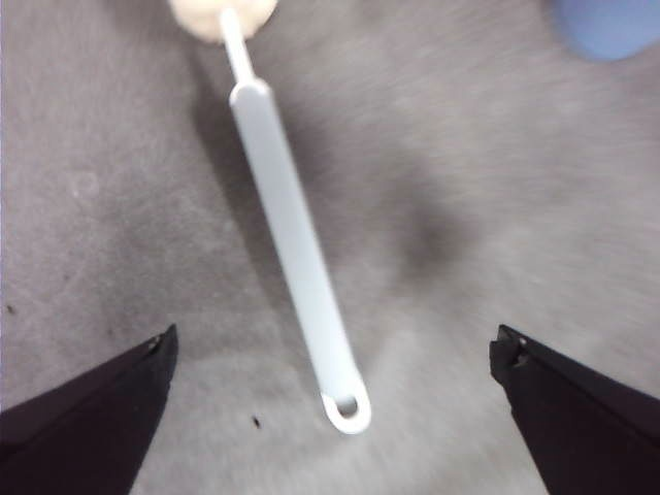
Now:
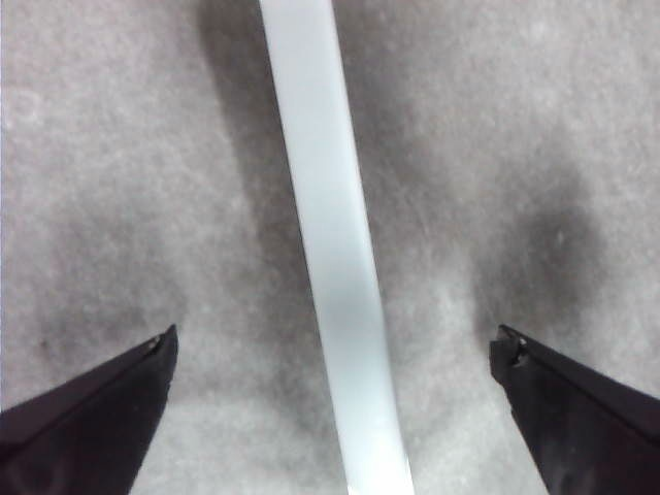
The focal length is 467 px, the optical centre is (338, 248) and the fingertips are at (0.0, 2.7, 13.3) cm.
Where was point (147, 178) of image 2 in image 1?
[170, 217]
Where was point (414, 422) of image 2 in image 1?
[361, 349]
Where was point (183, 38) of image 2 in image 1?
[184, 130]
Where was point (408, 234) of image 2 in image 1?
[341, 231]
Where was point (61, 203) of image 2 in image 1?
[114, 239]
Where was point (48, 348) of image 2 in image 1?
[113, 334]
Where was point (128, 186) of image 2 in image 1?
[157, 223]
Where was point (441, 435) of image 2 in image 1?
[380, 356]
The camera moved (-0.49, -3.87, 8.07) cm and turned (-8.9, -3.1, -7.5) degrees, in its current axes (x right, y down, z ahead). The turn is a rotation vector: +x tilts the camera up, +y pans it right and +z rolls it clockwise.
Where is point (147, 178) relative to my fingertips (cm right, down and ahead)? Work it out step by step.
In image 1: (170, 217)
Lens distortion: small
Corrected for the turn = (170, 217) rotated by (8.9, 3.1, 7.5) degrees = (204, 124)
Parallax in x = 204 − 147 = 57 px
Pixels from centre = 204 − 338 = -134 px
Depth = (focal length × move right − pixels from centre × move ahead) / parallax = (467 × (-0.49) − (-134) × 8.07) / 57 = (-228.83 − (-1081.38)) / 57 = 852.55 / 57 = 15.0 cm
Right of the camera = (x − centre x) × depth / focal length = (147 − 338) × 15.0 / 467 = -6.1 cm
Down from the camera = (y − centre y) × depth / focal length = (178 − 248) × 15.0 / 467 = -2.2 cm
From the fingertips = (right, down, depth) − fingertips = (-6.1, -2.2, 15.0) − (0.0, 2.7, 13.3) = (-6.1, -4.9, 1.7) cm
If I closed now, would that point be between the fingertips? no
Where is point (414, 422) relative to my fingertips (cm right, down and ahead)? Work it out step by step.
In image 1: (361, 349)
Lens distortion: small
Corrected for the turn = (361, 349) rotated by (8.9, 3.1, 7.5) degrees = (377, 279)
Parallax in y = 279 − 422 = -143 px
Pixels from centre = 279 − 248 = 31 px
Depth = (focal length × move down − pixels from centre × move ahead) / parallax = (467 × (-3.87) − 31 × 8.07) / (-143) = (-1807.29 − 250.17) / (-143) = -2057.46 / (-143) = 14.4 cm
Right of the camera = (x − centre x) × depth / focal length = (414 − 338) × 14.4 / 467 = 2.3 cm
Down from the camera = (y − centre y) × depth / focal length = (422 − 248) × 14.4 / 467 = 5.4 cm
From the fingertips = (right, down, depth) − fingertips = (2.3, 5.4, 14.4) − (0.0, 2.7, 13.3) = (2.3, 2.7, 1.1) cm
If I closed now, would that point be between the fingertips? no
